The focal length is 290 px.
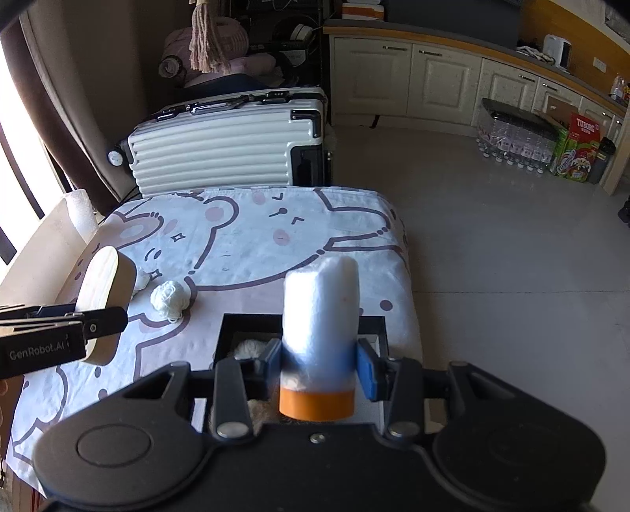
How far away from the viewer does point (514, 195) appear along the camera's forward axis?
94.0 centimetres

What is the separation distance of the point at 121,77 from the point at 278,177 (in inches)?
23.60

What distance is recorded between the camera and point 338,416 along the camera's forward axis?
0.409ft

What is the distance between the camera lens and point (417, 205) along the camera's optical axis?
87.9 centimetres

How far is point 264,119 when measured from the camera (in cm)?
52.4

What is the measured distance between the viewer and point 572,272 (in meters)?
0.680

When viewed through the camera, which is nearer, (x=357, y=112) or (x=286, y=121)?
(x=286, y=121)

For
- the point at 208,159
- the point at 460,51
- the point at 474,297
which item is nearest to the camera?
the point at 208,159

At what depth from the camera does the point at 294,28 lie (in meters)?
0.887

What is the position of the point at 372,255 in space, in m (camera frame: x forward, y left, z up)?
(0.499, -0.088, 0.030)

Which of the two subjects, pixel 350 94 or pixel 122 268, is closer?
pixel 122 268

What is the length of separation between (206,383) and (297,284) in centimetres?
6.4

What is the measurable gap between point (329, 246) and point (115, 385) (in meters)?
0.431

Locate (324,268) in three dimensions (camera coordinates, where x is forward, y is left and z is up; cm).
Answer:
(13.6, -0.2, 0.2)

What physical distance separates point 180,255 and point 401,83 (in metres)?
1.219

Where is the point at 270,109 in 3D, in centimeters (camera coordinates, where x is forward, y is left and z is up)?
(52.9, 10.4, 33.7)

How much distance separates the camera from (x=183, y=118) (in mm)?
544

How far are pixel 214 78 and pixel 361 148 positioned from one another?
68.9 cm

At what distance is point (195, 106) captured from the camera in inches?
21.68

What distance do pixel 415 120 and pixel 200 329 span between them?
4.433 ft

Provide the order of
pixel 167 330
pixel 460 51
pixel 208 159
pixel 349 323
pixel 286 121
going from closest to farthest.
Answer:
pixel 349 323
pixel 167 330
pixel 286 121
pixel 208 159
pixel 460 51

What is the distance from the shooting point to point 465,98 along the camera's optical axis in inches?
43.80

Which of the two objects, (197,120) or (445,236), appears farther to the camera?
(445,236)
